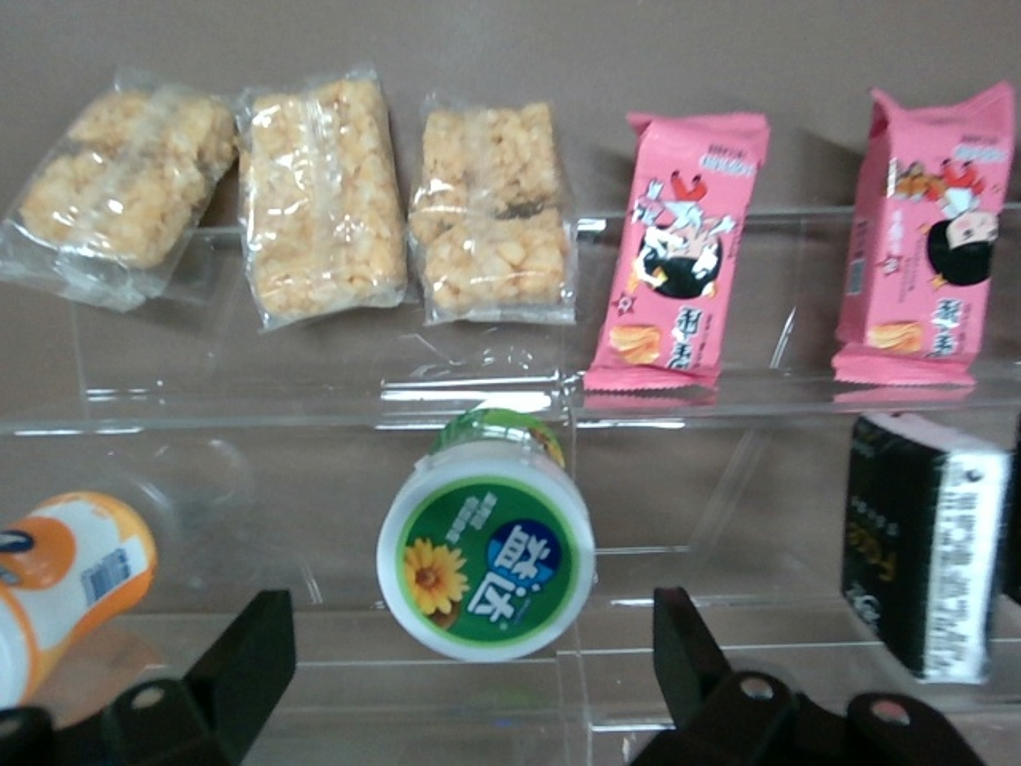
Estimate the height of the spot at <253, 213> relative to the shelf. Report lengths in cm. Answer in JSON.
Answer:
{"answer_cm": 3.3}
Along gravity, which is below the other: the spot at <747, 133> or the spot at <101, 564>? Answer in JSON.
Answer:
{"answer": "spot at <747, 133>"}
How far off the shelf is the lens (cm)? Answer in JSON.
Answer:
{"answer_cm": 31.7}
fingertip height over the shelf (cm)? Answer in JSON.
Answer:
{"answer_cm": 16.8}
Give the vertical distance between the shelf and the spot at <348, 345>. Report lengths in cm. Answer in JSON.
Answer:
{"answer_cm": 0.0}
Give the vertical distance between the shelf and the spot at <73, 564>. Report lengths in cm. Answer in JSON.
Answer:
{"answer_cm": 12.4}
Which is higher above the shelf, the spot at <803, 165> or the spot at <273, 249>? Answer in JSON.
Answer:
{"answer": "spot at <273, 249>"}
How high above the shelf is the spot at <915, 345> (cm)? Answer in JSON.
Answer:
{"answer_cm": 6.6}
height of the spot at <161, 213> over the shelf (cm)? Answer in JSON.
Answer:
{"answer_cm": 4.7}
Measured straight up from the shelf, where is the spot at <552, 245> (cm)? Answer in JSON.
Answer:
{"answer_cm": 5.4}
